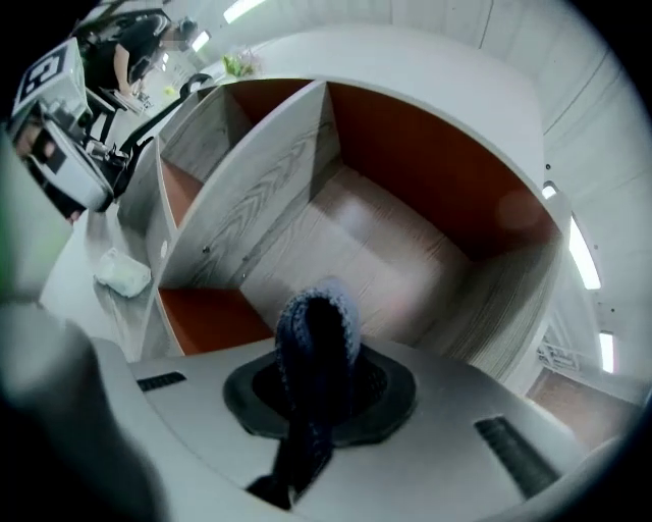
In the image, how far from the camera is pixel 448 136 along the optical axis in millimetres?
77

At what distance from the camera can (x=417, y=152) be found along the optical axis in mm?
114

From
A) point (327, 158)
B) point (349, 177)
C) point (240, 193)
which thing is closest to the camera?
point (240, 193)

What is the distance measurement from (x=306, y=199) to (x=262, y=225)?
77 mm

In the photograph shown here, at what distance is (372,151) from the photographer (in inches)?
6.22

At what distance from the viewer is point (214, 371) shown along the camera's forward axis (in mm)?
44

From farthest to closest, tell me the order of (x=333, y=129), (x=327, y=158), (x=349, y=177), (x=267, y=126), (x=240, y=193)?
(x=349, y=177) > (x=327, y=158) > (x=333, y=129) > (x=240, y=193) > (x=267, y=126)

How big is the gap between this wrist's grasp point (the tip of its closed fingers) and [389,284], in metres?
0.122

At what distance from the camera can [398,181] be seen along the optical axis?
171mm

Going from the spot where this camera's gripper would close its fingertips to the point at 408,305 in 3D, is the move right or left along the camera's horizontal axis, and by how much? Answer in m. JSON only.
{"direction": "right", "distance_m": 0.111}

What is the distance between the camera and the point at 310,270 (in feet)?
0.705

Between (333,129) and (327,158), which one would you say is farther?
(327,158)

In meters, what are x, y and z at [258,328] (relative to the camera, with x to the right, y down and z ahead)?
(-0.099, 0.104, 0.198)

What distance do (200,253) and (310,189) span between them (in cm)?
16.4

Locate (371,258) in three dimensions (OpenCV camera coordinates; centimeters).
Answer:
(5.9, 0.2, 19.9)

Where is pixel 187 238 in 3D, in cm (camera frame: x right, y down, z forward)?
(-13.0, -1.7, 11.4)

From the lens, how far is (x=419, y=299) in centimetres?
17.7

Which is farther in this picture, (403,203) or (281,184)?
(403,203)

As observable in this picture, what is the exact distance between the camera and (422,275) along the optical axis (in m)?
0.181

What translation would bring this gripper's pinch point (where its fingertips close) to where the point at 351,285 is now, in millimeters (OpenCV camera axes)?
(40, -14, 93)

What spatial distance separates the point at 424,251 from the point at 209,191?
24.7 cm

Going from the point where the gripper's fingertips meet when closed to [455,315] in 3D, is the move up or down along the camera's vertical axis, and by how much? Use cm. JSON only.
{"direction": "down", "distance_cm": 2.5}

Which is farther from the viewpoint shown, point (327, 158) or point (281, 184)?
point (327, 158)

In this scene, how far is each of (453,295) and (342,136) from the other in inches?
9.95

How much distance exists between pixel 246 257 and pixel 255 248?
1.9cm

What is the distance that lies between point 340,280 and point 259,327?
0.137 metres

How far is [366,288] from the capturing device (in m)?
0.195
